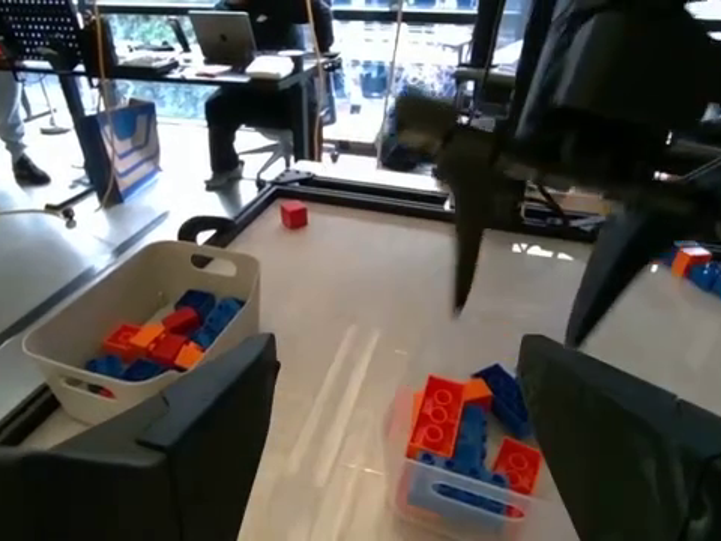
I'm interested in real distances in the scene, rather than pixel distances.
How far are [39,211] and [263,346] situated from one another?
10.192 ft

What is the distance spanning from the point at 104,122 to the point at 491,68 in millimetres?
2361

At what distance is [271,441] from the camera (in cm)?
40.8

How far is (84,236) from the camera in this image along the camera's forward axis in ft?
7.960

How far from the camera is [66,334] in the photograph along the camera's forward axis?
42.5 cm

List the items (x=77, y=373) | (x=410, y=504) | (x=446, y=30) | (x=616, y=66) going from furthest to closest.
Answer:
1. (x=446, y=30)
2. (x=77, y=373)
3. (x=410, y=504)
4. (x=616, y=66)

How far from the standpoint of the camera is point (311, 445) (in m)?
0.407

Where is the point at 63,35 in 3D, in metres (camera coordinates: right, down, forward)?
(-1.285, -1.018, 2.038)

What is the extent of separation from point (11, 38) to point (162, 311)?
2337 millimetres

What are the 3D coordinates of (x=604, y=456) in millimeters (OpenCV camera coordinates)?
(38, 29, 76)

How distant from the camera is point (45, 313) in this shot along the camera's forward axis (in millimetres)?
1887

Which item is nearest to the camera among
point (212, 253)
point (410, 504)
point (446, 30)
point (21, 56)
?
point (410, 504)

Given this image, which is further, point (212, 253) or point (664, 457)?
point (212, 253)

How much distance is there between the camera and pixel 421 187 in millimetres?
836

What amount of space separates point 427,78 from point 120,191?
6.958ft

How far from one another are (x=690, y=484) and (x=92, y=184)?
3.218m

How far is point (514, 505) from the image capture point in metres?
0.292

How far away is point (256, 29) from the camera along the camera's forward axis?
89.26 inches

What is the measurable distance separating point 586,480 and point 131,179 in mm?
3192

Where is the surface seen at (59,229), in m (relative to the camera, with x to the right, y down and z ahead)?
(-1.588, -0.217, 2.478)

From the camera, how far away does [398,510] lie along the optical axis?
0.346 m

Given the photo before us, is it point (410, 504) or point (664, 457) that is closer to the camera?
point (664, 457)
